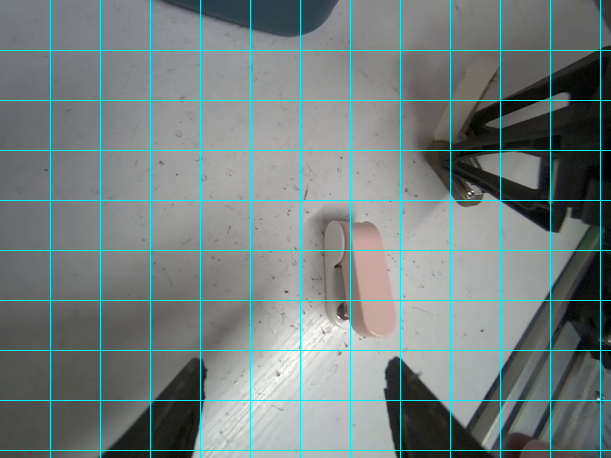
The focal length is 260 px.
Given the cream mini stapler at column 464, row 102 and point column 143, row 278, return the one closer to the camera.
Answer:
point column 143, row 278
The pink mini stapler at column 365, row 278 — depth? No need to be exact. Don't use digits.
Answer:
one hundred forty-six millimetres
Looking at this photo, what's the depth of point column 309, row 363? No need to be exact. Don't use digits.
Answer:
one hundred sixty-seven millimetres
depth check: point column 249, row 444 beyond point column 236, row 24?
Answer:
nope
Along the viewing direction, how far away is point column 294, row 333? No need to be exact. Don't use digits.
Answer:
one hundred sixty-five millimetres
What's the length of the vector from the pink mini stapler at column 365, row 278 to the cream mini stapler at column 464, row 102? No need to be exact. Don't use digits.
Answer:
one hundred twenty-eight millimetres
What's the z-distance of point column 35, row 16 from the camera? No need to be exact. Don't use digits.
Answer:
one hundred thirty-two millimetres
